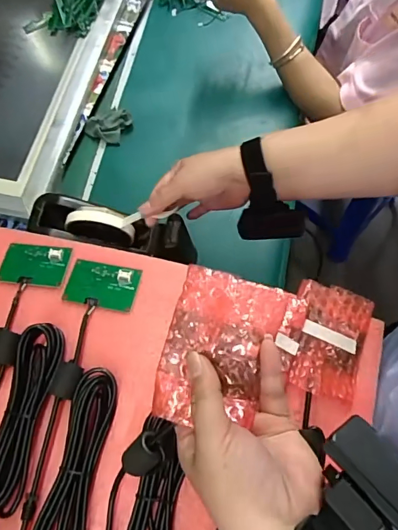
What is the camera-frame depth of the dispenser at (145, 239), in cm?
52.6
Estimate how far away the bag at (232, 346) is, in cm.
27.8
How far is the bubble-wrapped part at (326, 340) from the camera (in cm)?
37.6
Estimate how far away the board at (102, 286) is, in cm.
40.4
